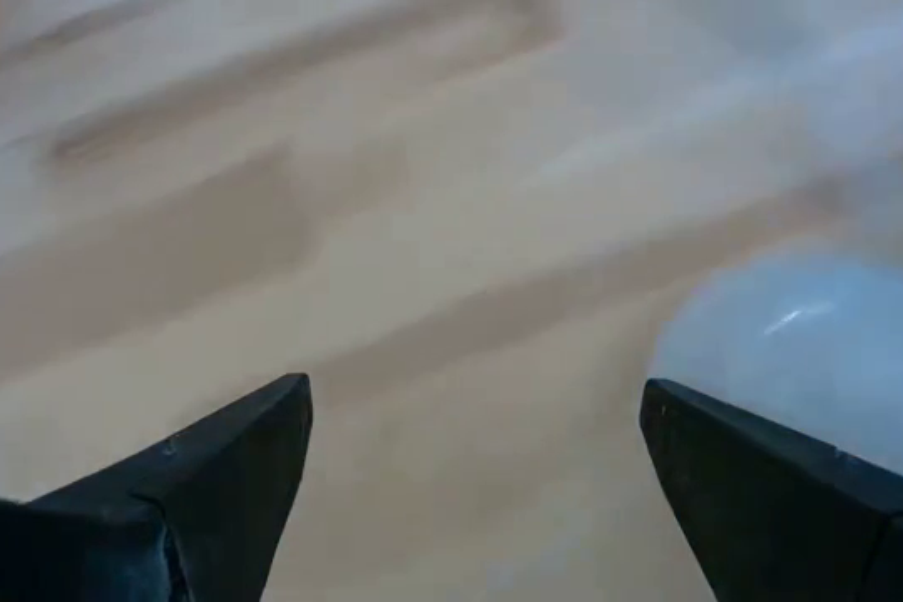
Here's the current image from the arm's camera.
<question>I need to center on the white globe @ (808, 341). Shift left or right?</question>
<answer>right</answer>
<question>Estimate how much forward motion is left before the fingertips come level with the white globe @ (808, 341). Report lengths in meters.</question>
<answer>0.036</answer>
